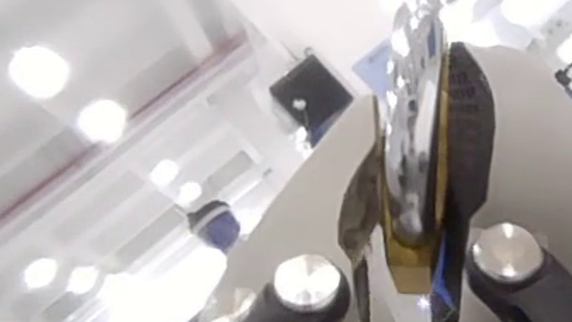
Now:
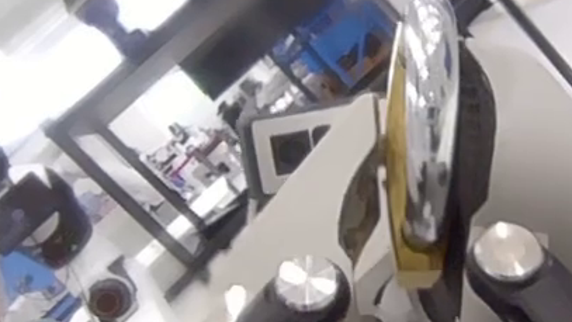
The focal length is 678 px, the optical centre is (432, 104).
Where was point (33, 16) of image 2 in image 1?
[156, 240]
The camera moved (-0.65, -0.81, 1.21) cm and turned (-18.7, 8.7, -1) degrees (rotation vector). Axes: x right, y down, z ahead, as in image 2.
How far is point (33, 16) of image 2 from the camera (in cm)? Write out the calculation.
Same point in image 1: (156, 240)
Lens distortion: too large to triangulate
Depth ≈ 501.6 cm
